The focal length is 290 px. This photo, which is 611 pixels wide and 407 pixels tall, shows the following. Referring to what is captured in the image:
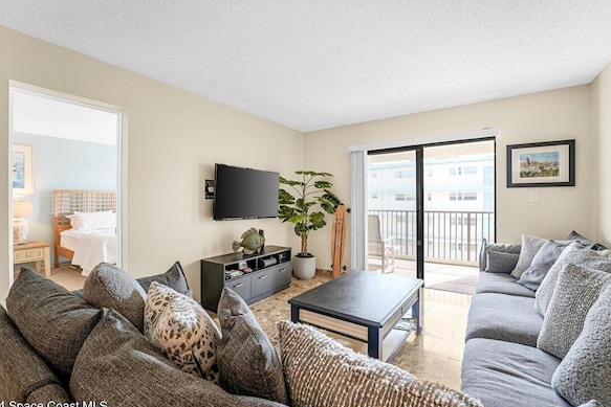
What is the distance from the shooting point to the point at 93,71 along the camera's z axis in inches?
96.0

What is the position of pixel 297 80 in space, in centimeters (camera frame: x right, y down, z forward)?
(-8, -123, 287)

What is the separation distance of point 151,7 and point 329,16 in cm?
112

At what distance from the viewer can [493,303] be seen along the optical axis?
2.04 meters

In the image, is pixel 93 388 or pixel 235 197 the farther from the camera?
pixel 235 197

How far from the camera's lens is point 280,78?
284cm

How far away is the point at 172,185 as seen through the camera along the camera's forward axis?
10.0 feet

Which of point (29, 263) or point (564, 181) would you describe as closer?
point (564, 181)

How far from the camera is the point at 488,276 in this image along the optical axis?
9.02 ft

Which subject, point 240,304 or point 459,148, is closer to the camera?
point 240,304

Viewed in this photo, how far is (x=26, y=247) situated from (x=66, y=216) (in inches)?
46.7

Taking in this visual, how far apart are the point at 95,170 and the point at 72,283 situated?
2361mm

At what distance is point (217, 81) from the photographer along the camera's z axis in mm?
2889

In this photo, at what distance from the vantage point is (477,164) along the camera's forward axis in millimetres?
4803

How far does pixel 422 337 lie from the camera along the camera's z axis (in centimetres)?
262

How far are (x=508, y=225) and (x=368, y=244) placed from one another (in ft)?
5.95

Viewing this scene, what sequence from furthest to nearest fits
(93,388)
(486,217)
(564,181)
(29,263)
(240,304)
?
(486,217) > (29,263) > (564,181) > (240,304) > (93,388)

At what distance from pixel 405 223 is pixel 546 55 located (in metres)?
2.39

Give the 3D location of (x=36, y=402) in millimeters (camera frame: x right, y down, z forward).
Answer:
(-644, 476, 683)

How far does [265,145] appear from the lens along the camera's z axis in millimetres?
4284

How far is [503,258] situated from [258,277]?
260cm

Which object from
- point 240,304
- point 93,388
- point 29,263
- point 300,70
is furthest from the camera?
point 29,263

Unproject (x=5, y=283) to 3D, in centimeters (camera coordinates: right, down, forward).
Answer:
(-214, 57, 203)
